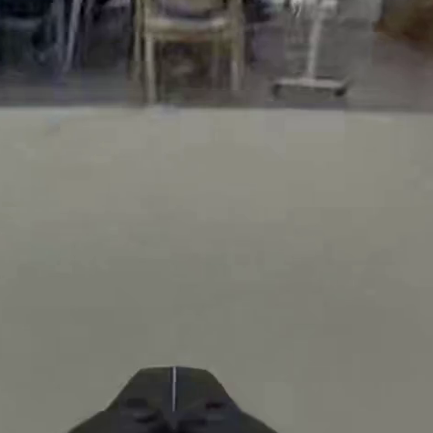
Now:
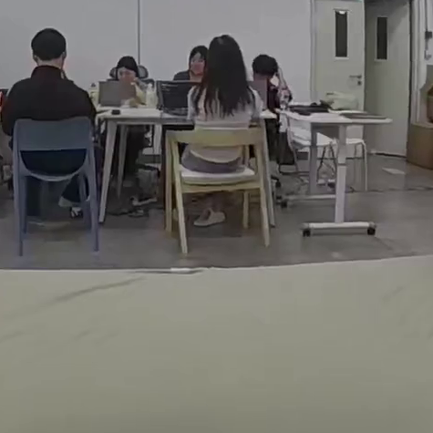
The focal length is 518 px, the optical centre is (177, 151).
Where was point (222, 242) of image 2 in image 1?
[191, 91]
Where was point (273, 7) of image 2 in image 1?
out of view
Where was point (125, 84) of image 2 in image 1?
out of view
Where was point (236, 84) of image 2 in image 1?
out of view
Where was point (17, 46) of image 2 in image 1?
out of view
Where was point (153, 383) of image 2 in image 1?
[122, 219]
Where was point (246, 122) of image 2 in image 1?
out of view
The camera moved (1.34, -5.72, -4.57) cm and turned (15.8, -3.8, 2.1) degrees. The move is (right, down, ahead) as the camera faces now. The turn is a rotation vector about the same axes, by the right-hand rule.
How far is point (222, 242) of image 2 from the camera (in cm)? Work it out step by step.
In image 1: (191, 91)
Lens distortion: small
With the camera's turn undone = (191, 91) rotated by (-15.8, 3.8, -2.1) degrees = (226, 234)
Disparity in y = 234 - 242 = -8 px, too small to triangulate
Depth ≈ 317.8 cm
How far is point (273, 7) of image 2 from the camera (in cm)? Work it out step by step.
In image 1: out of view, so can't triangulate
Depth ≈ 591.2 cm
